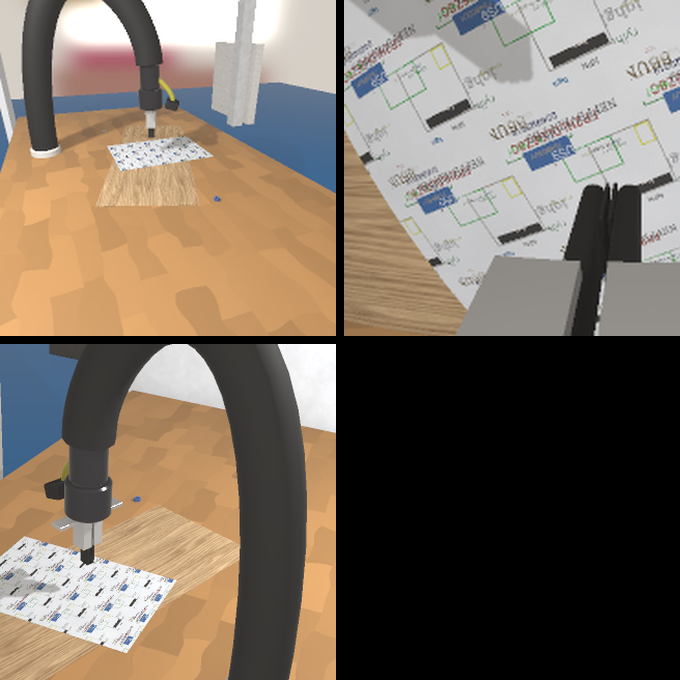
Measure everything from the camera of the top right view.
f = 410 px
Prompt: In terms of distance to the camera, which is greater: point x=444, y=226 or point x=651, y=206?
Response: Point x=444, y=226

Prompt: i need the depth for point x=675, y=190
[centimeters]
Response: 15.4 cm

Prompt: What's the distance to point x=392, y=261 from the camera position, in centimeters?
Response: 21.7 cm

